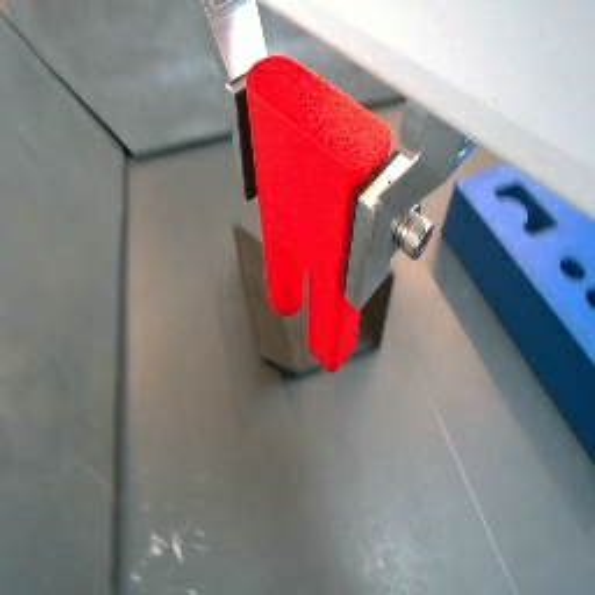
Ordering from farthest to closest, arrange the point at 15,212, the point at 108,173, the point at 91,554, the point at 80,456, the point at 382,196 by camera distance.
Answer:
the point at 108,173 → the point at 15,212 → the point at 80,456 → the point at 91,554 → the point at 382,196

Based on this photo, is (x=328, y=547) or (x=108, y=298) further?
(x=108, y=298)

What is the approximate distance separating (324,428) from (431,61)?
243 millimetres

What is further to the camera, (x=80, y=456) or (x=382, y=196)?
(x=80, y=456)

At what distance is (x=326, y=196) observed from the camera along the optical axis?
11.5 centimetres

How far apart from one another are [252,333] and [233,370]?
33 mm

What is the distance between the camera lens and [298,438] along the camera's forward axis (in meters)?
0.283

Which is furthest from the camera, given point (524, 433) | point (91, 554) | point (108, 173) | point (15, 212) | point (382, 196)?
point (108, 173)

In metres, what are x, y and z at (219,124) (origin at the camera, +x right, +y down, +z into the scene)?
(-0.094, -0.172, 0.479)

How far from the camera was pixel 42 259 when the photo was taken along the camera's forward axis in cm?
30.8

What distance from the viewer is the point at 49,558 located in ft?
0.705

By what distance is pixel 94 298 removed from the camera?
1.072 ft

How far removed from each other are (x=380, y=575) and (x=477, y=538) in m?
0.070

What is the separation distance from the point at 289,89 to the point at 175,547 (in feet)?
0.775

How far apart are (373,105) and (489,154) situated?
16.0 cm

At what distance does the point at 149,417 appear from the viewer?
0.296 metres

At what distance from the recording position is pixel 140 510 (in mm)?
261

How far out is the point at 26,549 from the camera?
0.210m

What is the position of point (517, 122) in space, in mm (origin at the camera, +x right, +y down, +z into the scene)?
(39, -23, 62)

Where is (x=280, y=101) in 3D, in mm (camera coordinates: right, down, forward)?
(-3, -47, 116)

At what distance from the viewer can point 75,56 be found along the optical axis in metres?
0.446

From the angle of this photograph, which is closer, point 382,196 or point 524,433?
point 382,196

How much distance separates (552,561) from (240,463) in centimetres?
21.5
